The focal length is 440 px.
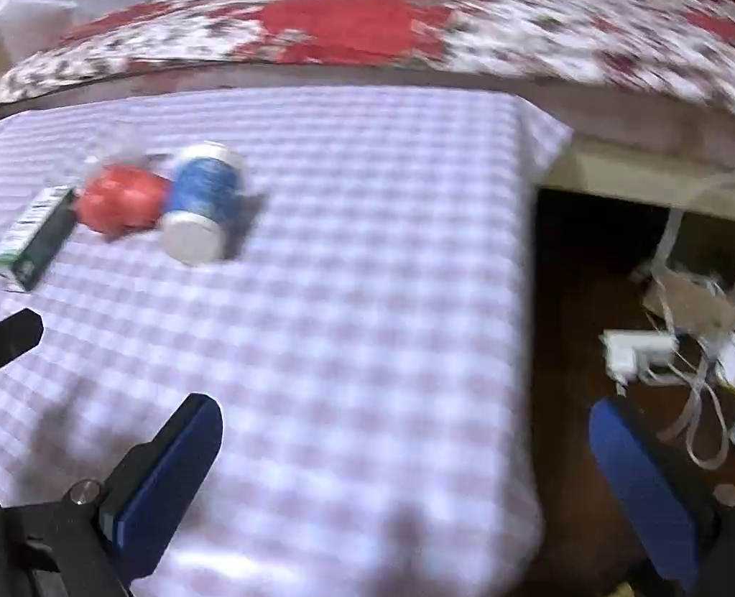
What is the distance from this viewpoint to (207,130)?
50.4 centimetres

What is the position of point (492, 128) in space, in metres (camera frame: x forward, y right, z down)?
(0.429, 0.131, -0.179)

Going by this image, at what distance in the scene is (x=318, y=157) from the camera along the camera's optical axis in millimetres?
426

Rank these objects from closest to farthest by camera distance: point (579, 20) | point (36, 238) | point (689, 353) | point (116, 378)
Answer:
1. point (116, 378)
2. point (36, 238)
3. point (579, 20)
4. point (689, 353)

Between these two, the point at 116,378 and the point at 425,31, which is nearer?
the point at 116,378

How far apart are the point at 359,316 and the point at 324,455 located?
0.097 m

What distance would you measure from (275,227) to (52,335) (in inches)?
8.89

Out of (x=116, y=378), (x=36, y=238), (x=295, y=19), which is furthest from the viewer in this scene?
(x=295, y=19)

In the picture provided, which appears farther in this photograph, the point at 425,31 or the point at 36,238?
the point at 425,31

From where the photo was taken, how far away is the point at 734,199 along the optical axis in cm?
51.0

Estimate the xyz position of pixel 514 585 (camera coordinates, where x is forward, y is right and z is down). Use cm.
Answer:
(19.3, 7.5, 15.8)

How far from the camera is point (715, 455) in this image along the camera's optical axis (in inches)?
21.83

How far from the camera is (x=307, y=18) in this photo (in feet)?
1.809

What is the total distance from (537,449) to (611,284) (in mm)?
401

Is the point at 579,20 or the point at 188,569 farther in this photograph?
the point at 579,20

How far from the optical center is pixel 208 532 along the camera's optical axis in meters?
0.203

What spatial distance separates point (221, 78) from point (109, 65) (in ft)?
0.854

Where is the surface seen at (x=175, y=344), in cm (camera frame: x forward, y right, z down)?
(29.5, -13.8, 3.4)

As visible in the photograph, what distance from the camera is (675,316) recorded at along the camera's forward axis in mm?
687

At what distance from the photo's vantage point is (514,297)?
0.290 metres

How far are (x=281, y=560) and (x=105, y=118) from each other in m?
0.700

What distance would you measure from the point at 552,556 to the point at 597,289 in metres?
0.532

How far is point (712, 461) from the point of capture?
1.801 ft
